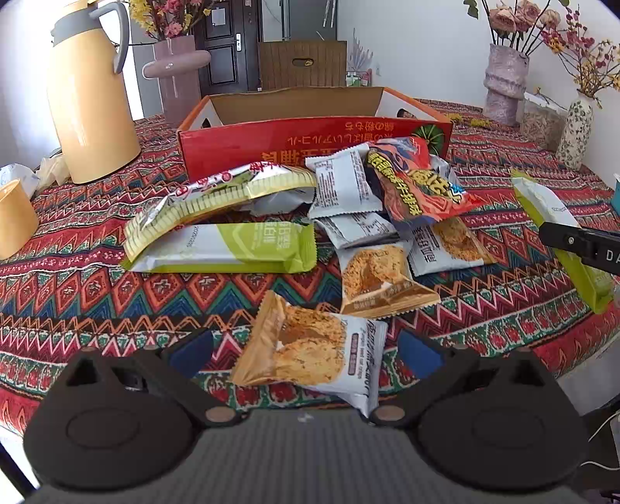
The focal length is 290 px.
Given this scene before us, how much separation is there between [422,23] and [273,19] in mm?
3453

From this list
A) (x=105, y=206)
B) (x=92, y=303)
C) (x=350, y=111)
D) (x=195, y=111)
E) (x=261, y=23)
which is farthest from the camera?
(x=261, y=23)

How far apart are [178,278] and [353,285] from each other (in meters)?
0.131

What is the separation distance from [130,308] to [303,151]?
23.0 cm

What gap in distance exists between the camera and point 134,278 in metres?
0.204

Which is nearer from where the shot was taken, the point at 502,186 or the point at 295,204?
the point at 295,204

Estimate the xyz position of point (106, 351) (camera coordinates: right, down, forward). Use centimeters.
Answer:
(-13.6, 6.3, 15.6)

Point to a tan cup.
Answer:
[14, 221]

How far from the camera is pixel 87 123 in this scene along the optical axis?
0.994 feet

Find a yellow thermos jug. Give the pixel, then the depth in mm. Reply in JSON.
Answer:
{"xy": [89, 97], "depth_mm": 283}

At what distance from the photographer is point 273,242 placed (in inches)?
8.17

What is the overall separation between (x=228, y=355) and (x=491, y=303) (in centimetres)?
18.8

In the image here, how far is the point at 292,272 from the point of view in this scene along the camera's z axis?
210 mm

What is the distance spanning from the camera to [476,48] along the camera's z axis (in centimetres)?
75.8

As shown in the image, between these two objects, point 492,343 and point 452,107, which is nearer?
point 492,343

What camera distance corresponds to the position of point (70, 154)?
322mm

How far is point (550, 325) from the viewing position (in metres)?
0.161

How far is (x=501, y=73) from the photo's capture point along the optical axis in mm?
527

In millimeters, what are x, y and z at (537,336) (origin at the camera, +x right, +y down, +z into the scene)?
(169, 57, 156)

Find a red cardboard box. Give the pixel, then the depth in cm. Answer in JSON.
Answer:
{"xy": [310, 136], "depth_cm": 28.9}

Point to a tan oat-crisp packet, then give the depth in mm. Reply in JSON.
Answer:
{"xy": [310, 349], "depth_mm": 149}
